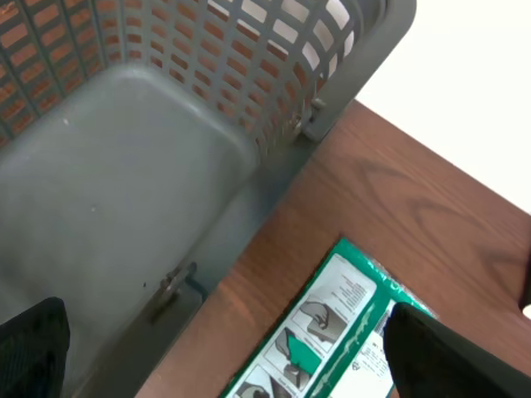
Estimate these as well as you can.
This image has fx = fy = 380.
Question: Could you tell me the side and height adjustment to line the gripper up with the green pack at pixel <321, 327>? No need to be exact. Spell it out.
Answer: right by ten centimetres, down by twenty-four centimetres

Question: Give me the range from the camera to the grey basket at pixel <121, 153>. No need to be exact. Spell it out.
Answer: forty-five centimetres

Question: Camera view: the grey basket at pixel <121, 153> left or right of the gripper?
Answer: left

